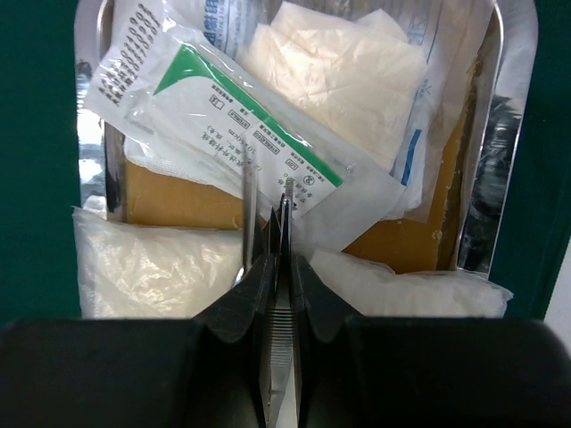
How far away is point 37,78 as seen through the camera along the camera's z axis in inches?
6.87

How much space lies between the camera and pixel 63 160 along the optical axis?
0.598ft

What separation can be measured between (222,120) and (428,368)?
0.126 meters

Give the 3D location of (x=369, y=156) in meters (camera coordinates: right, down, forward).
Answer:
(0.034, -0.022, 0.137)

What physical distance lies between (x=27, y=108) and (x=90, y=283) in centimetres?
9.7

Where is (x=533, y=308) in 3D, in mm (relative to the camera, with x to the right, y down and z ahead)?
(116, 44, 160)

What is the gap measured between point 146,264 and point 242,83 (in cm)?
9.8

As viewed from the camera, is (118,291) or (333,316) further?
(118,291)

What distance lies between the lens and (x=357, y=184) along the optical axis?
143mm

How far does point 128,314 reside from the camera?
0.174 m

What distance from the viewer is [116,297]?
17.5cm

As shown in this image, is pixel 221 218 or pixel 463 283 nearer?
pixel 463 283

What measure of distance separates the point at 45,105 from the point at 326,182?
14.9cm

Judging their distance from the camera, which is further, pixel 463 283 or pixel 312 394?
pixel 463 283

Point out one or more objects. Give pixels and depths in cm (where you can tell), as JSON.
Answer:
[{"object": "clear packet", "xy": [232, 117]}, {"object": "thin steel instrument", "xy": [285, 209], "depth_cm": 14.9}]

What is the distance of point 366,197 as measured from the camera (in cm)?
14.5

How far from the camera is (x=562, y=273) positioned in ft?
0.509

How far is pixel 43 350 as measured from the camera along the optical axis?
0.032m
